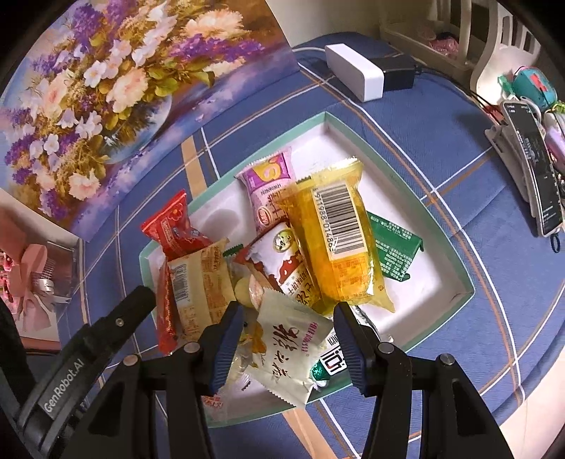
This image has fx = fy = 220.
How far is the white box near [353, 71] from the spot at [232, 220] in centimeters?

~24.3 centimeters

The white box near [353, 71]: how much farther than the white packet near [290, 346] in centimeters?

Roughly 5.6 centimeters.

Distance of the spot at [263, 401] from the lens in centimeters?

Roughly 18.2 centimeters.

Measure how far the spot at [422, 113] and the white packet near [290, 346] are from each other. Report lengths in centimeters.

Best guess: 30.1 centimeters.

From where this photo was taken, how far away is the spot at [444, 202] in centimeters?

Maybe 17.1 centimeters.

